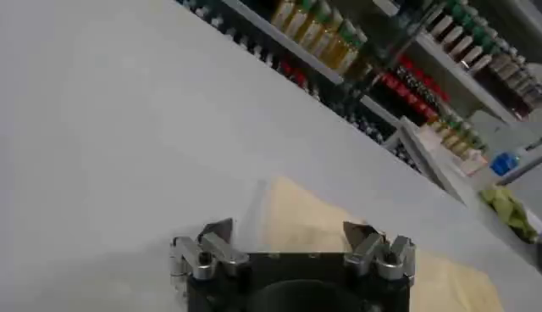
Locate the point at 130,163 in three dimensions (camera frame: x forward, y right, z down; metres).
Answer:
(0.214, -0.108, 0.003)

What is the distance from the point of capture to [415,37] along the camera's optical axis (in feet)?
3.68

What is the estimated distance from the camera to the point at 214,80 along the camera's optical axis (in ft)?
1.28

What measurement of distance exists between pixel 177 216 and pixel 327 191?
0.700ft

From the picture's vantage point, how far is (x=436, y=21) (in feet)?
4.03

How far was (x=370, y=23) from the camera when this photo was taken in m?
1.35

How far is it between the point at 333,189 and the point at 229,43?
33.8 centimetres

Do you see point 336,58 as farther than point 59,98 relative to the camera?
Yes

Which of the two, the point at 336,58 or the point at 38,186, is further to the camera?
the point at 336,58

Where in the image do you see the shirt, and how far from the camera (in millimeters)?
(313, 220), 303 millimeters

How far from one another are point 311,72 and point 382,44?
42.9cm

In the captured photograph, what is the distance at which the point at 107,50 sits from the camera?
11.50 inches

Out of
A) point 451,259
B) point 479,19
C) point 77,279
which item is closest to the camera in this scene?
point 77,279

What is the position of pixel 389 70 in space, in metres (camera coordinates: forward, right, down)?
(1.319, 0.560, -0.421)

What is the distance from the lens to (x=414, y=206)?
0.52 meters

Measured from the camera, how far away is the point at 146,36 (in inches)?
14.23

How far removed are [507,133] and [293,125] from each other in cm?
176.7

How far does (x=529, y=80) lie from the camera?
1367 millimetres
